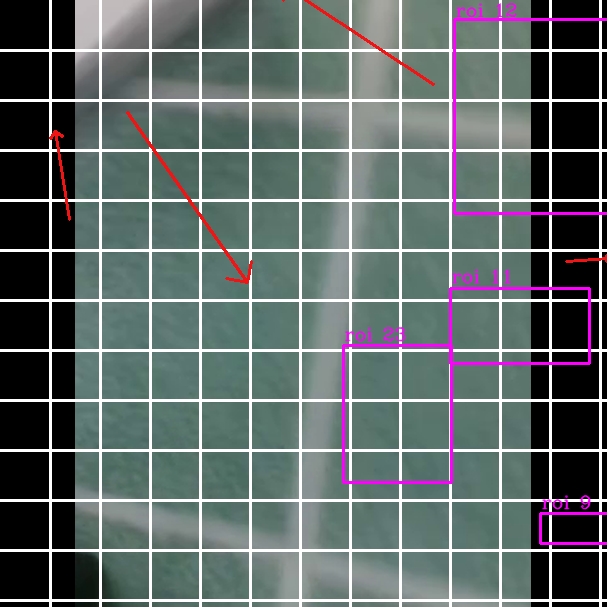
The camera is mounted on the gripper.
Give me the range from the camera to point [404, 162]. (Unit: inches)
It's 3.7 in away.

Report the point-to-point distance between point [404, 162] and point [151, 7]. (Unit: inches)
Around 1.2 in.

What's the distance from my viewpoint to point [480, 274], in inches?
3.6 in from the camera.

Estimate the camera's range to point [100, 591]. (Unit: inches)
Roughly 4.2 in from the viewpoint.

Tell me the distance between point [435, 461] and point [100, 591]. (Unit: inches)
They're about 1.6 in apart.

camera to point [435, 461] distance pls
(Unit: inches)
3.7 in, roughly.

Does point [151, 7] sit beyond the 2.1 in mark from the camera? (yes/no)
yes

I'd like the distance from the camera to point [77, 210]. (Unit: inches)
About 4.1 in from the camera.

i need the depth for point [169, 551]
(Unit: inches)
Its depth is about 4.1 in.

